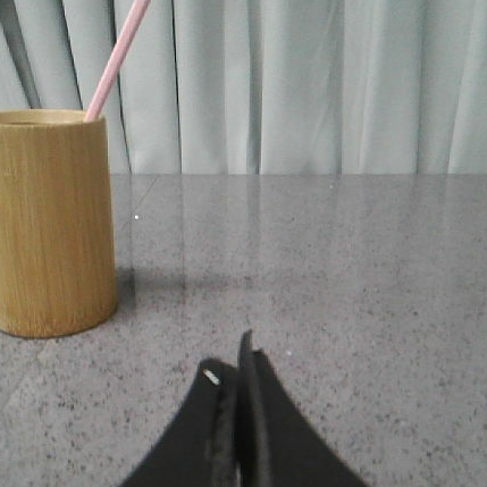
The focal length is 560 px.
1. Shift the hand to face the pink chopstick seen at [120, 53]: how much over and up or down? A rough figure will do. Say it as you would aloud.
Left by seven centimetres / up by six centimetres
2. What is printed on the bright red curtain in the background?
The curtain is pale grey, and plain.
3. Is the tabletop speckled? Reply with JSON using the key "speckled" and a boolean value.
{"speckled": true}
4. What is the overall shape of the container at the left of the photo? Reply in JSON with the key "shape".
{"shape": "cylinder"}
